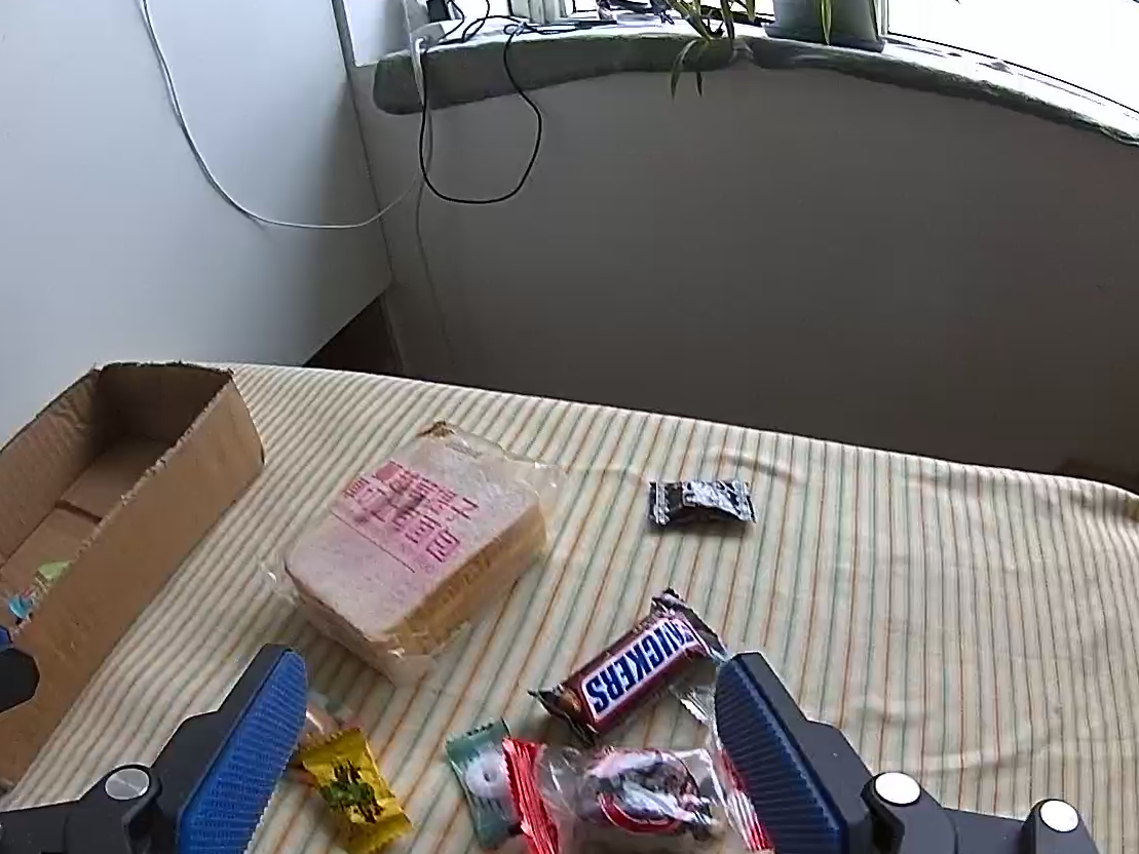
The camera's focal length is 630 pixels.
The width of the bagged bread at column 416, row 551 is 4.2 in.
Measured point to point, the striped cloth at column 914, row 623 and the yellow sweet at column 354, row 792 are 9.6 in apart.
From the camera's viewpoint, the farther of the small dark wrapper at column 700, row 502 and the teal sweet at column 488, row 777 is the small dark wrapper.
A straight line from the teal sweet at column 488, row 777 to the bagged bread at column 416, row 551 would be 3.7 in long.
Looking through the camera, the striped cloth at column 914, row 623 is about 9.3 in away.
